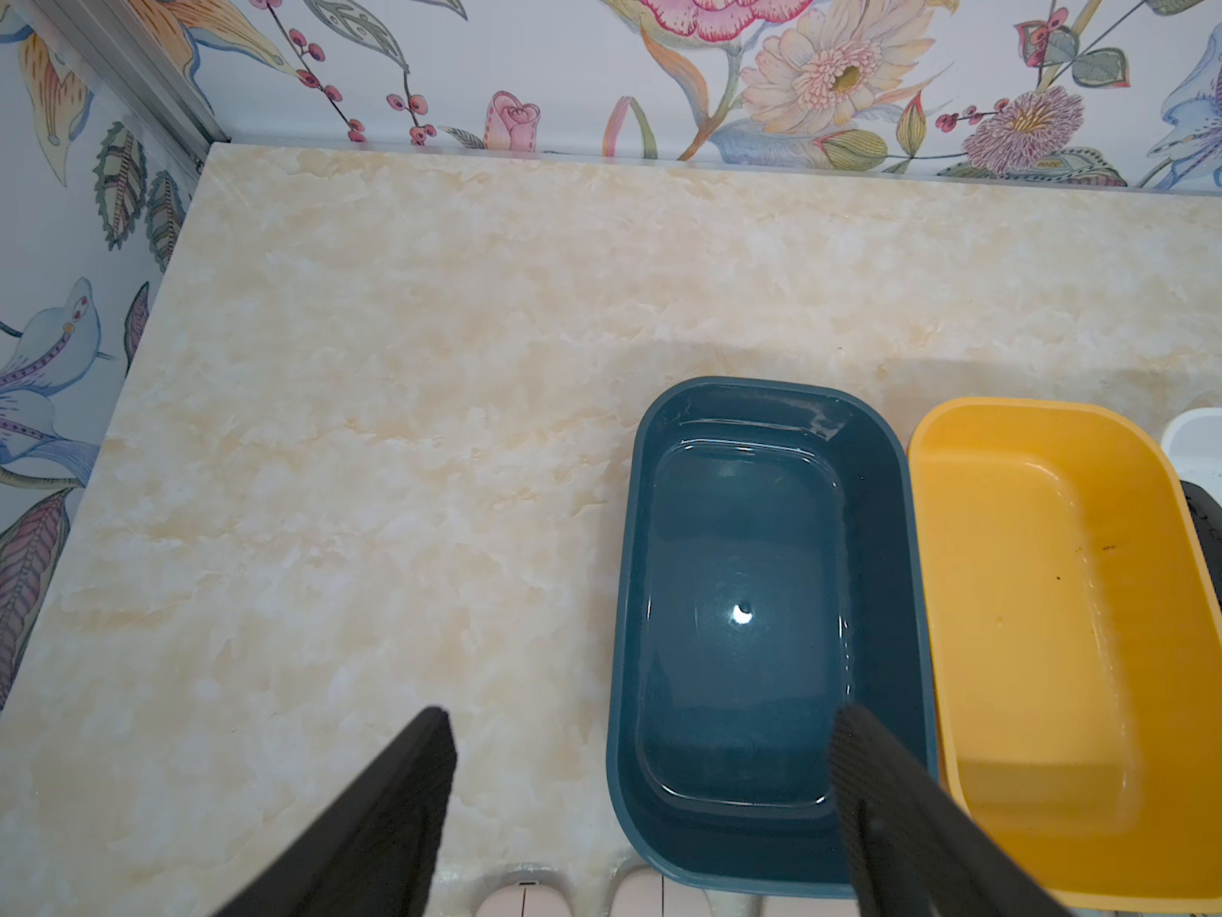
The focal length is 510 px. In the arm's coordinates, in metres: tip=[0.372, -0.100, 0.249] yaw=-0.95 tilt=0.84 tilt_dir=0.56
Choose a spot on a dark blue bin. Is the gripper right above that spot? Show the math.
Dark blue bin: at (771, 616)
Spot straight below the gripper: (625, 690)
Gap right in the image ~ 0.096 m
Gap up in the image ~ 0.038 m
Image right, in the arm's axes = (cos(yaw), sin(yaw)) = (cos(-0.95), sin(-0.95)) = (0.582, -0.813)
Image up, in the arm's axes = (-sin(yaw), cos(yaw)) = (0.813, 0.582)
Move = gap right * image right + gap up * image up = 0.096 * (0.582, -0.813) + 0.038 * (0.813, 0.582) = (0.087, -0.056) m
Goal = tip + move = (0.372, -0.100) + (0.087, -0.056) = (0.459, -0.156) m
Length of the move = sqrt(0.087**2 + (-0.056)**2) = 0.103 m
Lined up (within 0.02 m)? 0.103 >= 0.02, so no
